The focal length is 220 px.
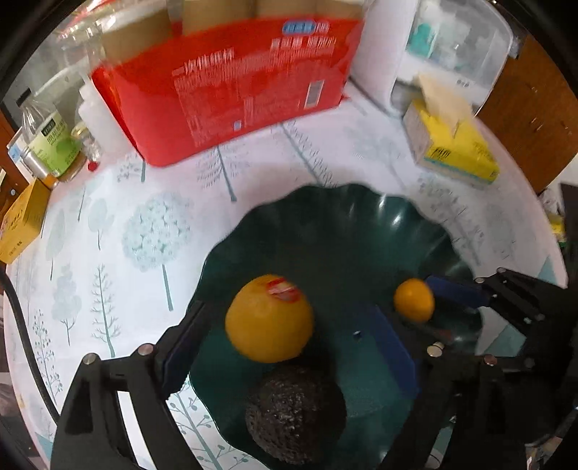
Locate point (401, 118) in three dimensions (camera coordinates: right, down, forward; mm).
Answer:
(179, -201, 276)

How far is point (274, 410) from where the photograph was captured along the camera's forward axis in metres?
0.088

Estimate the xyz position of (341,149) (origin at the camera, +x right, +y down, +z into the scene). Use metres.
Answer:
(0.063, -0.111, 0.236)

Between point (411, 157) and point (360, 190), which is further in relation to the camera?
point (411, 157)

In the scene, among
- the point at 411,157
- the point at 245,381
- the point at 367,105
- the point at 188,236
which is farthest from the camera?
the point at 367,105

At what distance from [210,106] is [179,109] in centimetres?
3.1

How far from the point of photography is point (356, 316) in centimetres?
15.8

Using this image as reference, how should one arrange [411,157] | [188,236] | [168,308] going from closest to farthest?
1. [168,308]
2. [188,236]
3. [411,157]

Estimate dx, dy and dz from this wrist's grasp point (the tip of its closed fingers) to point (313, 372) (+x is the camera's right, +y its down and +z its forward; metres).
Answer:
(0.015, 0.038, -0.018)

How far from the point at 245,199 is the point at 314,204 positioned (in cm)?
6.7

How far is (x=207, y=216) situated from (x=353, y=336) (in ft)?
0.535

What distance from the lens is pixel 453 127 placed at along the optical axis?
0.181 m

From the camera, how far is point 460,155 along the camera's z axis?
19.3 cm

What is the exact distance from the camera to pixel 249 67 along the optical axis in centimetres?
15.2

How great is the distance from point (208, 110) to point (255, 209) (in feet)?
0.383

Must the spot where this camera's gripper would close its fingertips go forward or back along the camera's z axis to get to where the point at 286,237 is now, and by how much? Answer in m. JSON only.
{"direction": "forward", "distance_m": 0.046}

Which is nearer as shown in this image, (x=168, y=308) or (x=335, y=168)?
(x=168, y=308)

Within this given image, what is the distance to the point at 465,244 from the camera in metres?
0.192

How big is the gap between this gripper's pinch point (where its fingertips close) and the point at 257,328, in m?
0.024

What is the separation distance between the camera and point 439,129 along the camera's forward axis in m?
0.193

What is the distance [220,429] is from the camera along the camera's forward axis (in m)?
0.105

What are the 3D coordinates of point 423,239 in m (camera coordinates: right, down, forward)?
(0.121, -0.005, 0.172)

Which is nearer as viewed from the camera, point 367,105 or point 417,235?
point 417,235

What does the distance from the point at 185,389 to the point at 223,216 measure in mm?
156

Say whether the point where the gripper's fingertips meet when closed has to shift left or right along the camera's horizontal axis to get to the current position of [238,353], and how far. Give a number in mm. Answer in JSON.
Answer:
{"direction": "left", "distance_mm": 34}

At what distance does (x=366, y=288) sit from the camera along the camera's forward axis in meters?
0.167

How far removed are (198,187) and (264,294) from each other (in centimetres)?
14.5
